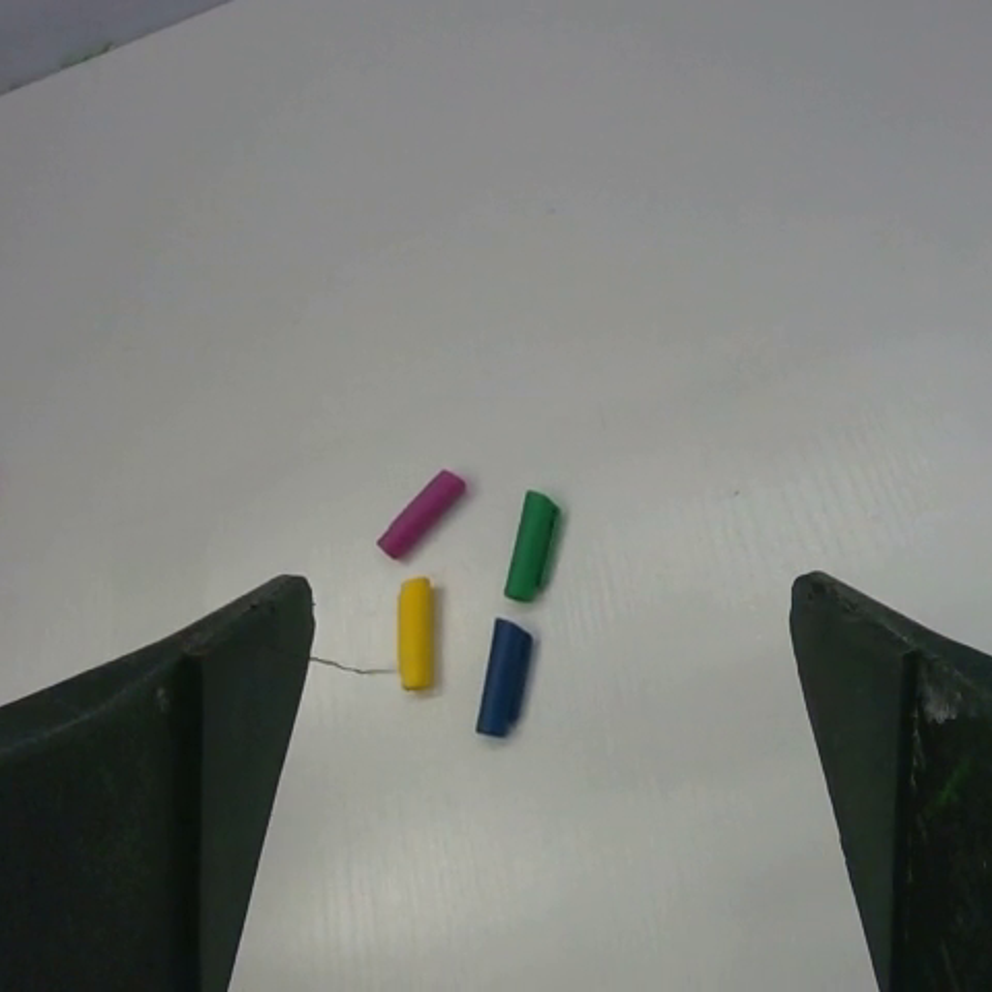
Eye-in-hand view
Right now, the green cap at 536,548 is 6.1 inches from the gripper tips.
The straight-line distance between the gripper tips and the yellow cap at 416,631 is 6.6 inches.
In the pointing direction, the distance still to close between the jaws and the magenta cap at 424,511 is 4.7 inches.
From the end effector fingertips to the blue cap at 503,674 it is 5.8 inches.
